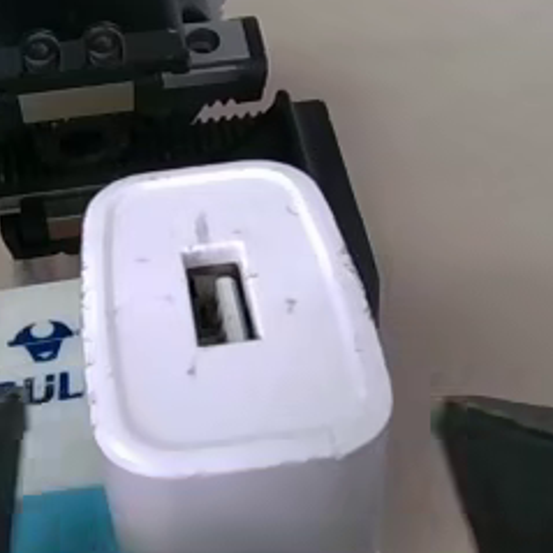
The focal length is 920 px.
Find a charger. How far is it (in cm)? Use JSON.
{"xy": [230, 468], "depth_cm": 7.8}
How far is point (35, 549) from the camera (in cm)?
11.3
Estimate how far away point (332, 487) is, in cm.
8.0
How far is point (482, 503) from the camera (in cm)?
9.7
